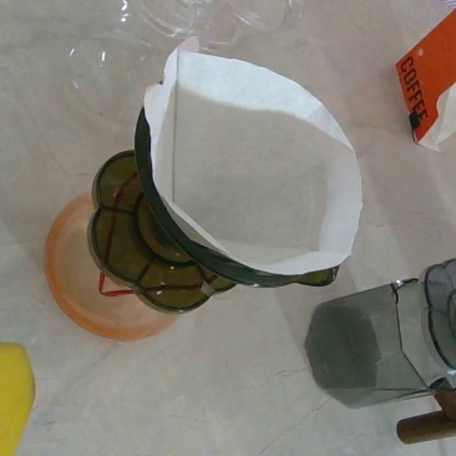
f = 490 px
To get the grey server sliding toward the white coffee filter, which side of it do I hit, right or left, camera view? right
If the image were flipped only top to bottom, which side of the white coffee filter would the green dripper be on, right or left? left
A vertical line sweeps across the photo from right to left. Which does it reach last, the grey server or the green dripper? the green dripper
